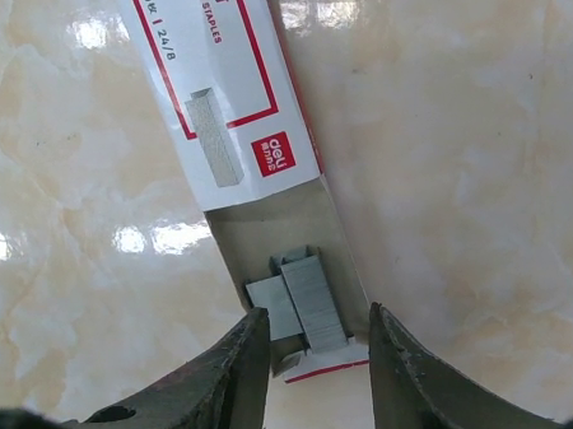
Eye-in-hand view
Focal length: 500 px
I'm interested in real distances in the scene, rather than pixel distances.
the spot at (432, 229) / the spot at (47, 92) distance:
13 cm
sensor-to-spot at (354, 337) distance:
16 cm
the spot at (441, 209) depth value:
15 cm
